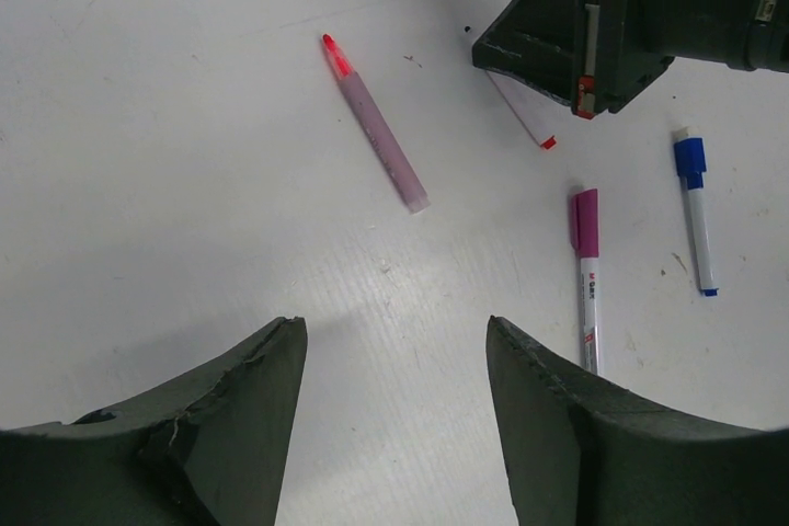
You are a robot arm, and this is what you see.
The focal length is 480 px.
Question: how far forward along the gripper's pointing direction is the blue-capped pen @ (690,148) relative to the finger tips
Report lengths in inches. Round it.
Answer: 7 in.

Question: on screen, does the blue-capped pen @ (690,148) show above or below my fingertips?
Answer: Above.

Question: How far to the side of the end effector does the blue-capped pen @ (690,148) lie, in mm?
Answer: Right: 191 mm.

